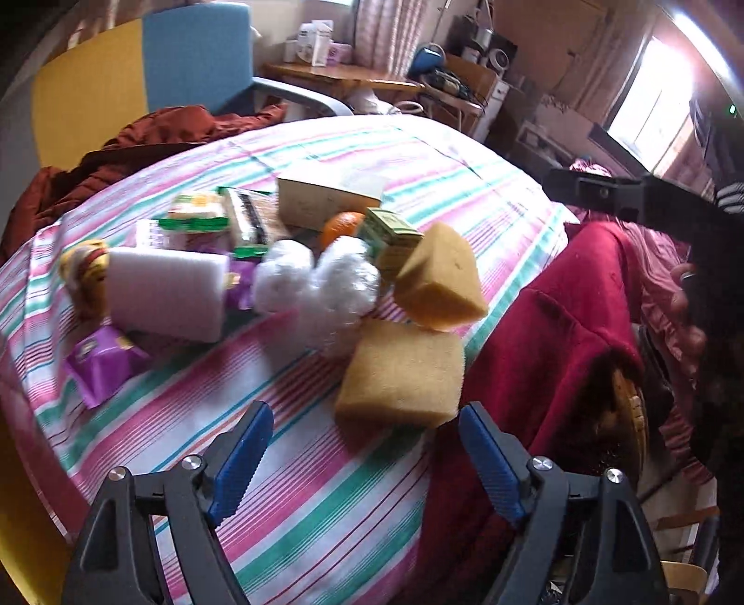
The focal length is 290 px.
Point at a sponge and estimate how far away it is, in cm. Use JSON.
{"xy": [404, 374], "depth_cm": 15.7}
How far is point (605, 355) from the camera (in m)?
0.118
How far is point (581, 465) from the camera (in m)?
0.118
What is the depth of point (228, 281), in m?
0.182
